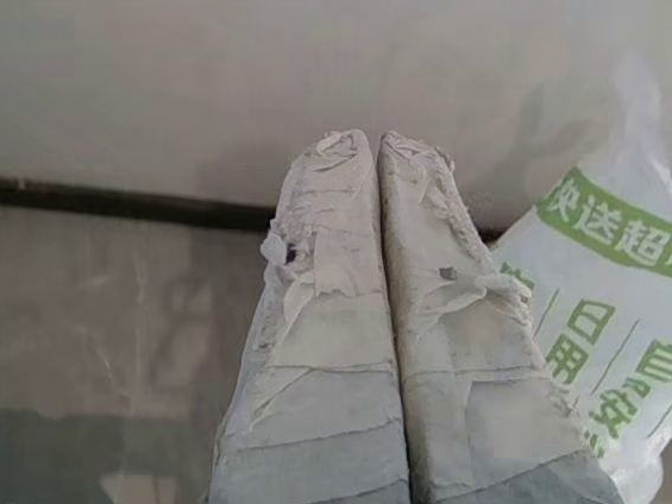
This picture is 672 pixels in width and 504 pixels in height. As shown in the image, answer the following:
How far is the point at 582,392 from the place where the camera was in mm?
472

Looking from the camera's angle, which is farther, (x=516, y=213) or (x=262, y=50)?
(x=516, y=213)

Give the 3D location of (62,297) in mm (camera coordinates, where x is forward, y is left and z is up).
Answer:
(733, 265, -43)

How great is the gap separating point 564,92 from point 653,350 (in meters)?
0.186

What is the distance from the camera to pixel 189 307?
73.4 cm

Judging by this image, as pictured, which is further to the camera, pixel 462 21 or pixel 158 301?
pixel 158 301

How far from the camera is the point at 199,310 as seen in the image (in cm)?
73.2

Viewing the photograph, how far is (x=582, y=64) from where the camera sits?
19.53 inches

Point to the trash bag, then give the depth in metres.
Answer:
[649, 307], 0.436 metres

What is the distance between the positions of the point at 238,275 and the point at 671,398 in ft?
1.368

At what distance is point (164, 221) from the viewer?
76.5cm

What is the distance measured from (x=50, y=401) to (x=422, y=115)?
0.422 m

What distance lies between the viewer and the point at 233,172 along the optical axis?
0.687 metres

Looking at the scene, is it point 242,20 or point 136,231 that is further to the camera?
point 136,231

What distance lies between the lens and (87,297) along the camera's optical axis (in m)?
0.734

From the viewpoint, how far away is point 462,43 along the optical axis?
0.485 metres

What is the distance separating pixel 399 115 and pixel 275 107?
0.306 ft

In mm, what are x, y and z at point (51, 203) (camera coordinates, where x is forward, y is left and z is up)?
(763, 289, 49)
